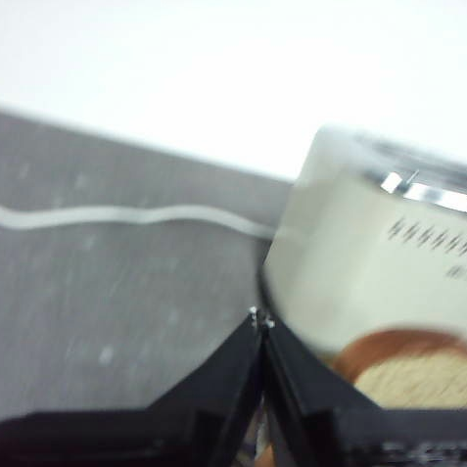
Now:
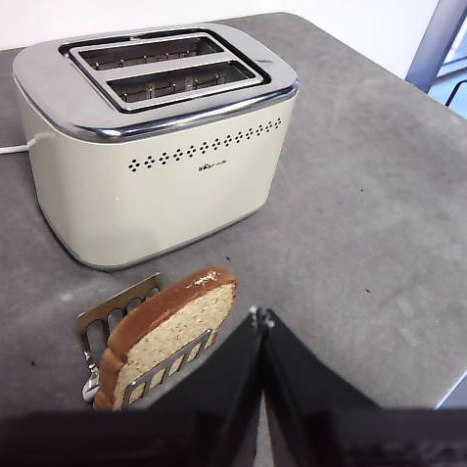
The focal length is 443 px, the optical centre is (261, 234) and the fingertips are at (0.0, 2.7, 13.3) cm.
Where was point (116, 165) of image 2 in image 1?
[377, 223]
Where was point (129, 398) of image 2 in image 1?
out of view
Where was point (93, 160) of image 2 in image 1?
[358, 209]
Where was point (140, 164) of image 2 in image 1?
[399, 233]
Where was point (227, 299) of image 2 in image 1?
out of view
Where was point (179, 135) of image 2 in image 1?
[451, 219]
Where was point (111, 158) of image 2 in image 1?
[376, 213]
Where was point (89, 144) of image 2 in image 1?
[363, 193]
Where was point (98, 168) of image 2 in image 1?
[358, 220]
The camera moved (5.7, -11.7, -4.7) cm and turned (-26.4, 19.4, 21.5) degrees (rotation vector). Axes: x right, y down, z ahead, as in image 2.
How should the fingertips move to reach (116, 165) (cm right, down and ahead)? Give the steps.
In image 1: (377, 223)
Lens distortion: small
With the camera's turn undone = (377, 223) rotated by (26.4, -19.4, -21.5) degrees = (175, -12)
Parallax in y = -12 - 165 = -177 px
Pixels from centre = -12 - 234 = -246 px
Depth = (focal length × move down - pixels from centre × move ahead) / parallax = (443 × (-11.7) - (-246) × (-4.7)) / (-177) = (-5183.1 - 1156.2) / (-177) = -6339.3 / (-177) = 35.8 cm
Right of the camera = (x - centre x) × depth / focal length = (116 - 261) × 35.8 / 443 = -11.7 cm
Down from the camera = (y - centre y) × depth / focal length = (165 - 234) × 35.8 / 443 = -5.6 cm
From the fingertips = (right, down, depth) - fingertips = (-11.7, -5.6, 35.8) - (0.0, 2.7, 13.3) = (-11.7, -8.3, 22.5) cm
If I closed now, would that point be between the fingertips? no
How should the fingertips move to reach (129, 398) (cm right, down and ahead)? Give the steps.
In image 1: out of view, so can't triangulate
Depth ≈ 35.2 cm
Right of the camera = (x - centre x) × depth / focal length = (129 - 261) × 35.2 / 443 = -10.5 cm
Down from the camera = (y - centre y) × depth / focal length = (398 - 234) × 35.2 / 443 = 13.0 cm
From the fingertips = (right, down, depth) - fingertips = (-10.5, 13.0, 35.2) - (0.0, 2.7, 13.3) = (-10.5, 10.3, 21.9) cm
If I closed now, would that point be between the fingertips? no
